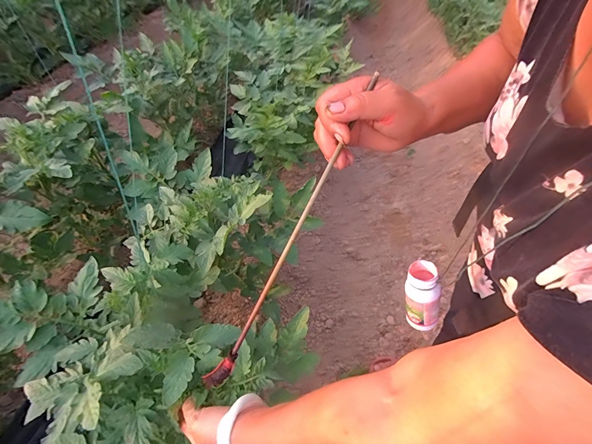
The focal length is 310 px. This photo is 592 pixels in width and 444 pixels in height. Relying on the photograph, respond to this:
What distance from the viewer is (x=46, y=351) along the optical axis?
1.822ft

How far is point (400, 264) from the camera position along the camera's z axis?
1.390 m

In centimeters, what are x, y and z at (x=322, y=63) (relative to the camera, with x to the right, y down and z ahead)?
(9.6, -57.6, 112.7)

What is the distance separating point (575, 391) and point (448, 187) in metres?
1.665

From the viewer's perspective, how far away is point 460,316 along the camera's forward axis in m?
0.434

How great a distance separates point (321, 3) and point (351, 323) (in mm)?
2274

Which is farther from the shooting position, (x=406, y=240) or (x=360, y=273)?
(x=406, y=240)

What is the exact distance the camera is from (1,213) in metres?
0.696

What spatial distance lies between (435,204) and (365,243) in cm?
48.6

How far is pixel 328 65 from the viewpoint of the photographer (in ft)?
3.692

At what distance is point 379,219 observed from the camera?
1560 mm

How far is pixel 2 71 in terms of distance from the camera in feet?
5.513

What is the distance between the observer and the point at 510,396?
0.170m

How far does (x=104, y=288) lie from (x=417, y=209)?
1441 mm

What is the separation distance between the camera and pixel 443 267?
137.4cm

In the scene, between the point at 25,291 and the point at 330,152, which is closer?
the point at 330,152

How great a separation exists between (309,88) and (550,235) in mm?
1106

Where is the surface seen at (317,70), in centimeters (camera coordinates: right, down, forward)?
(7.8, -55.2, 112.9)

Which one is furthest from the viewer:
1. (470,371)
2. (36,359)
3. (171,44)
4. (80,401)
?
(171,44)

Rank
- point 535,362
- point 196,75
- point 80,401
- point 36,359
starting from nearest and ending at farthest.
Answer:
point 535,362 < point 80,401 < point 36,359 < point 196,75

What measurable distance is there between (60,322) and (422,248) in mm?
1352

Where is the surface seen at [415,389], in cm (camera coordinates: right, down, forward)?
(9.2, 12.9, 23.9)

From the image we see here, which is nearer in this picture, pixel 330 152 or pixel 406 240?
pixel 330 152
